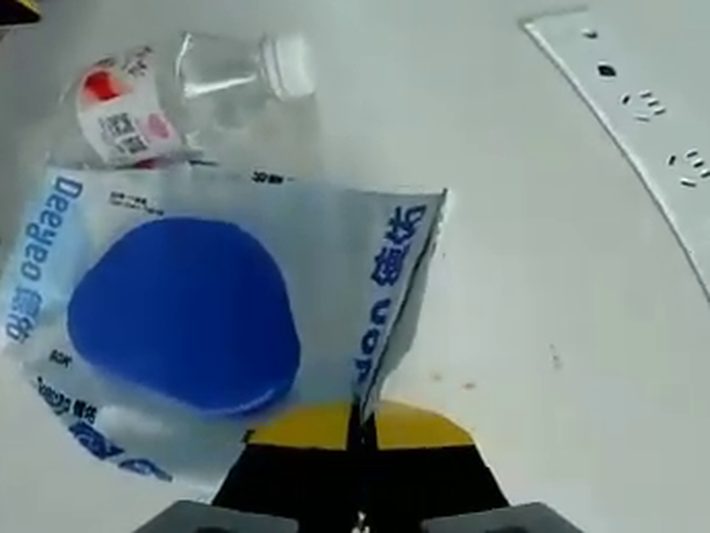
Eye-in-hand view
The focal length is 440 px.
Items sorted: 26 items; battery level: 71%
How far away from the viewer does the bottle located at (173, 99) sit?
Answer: 17 centimetres
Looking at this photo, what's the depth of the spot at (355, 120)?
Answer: 20 centimetres
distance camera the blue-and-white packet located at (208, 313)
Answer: 16 centimetres
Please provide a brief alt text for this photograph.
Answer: A robotic gripper at a blue-and-white packet on a white surface, with a clear plastic bottle and a power strip nearby.
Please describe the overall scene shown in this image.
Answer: The image shows a pale work surface viewed from above a gripper with black and yellow fingers. A packet with a large blue shape and blue lettering lies in front of the gripper, beside a clear plastic bottle with a white cap. A white power strip with several socket openings is visible on the right.
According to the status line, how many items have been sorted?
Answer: 26 items
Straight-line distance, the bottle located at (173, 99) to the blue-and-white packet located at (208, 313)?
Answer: 10 centimetres
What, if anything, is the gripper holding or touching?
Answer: The gripper appears to be grasping the edge of a packet between its yellow-tipped fingers.
